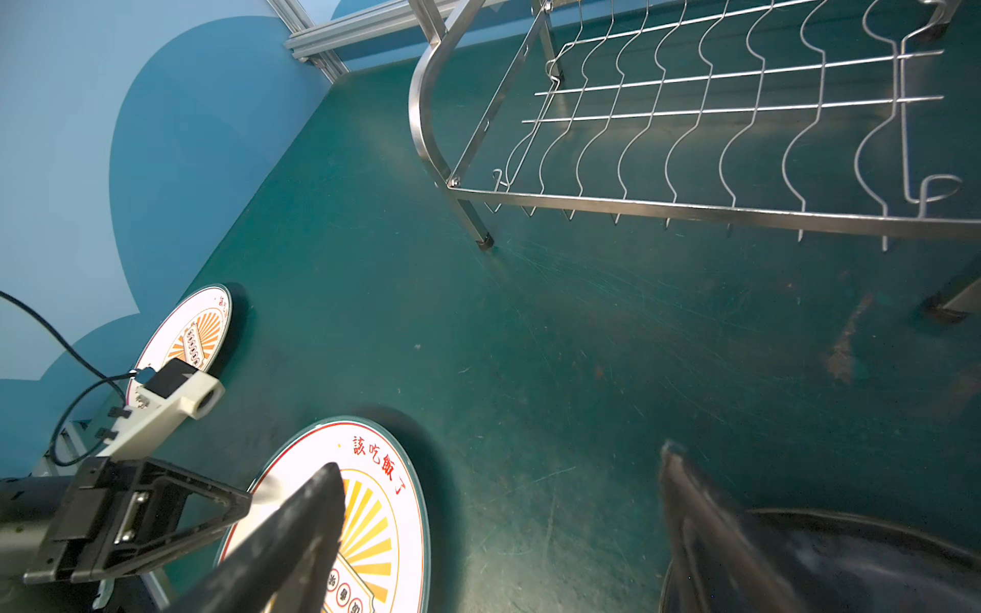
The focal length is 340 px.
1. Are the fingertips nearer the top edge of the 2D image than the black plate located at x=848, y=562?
yes
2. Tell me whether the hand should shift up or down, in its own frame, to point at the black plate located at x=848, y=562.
down
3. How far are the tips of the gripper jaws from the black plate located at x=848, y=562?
7.6 inches
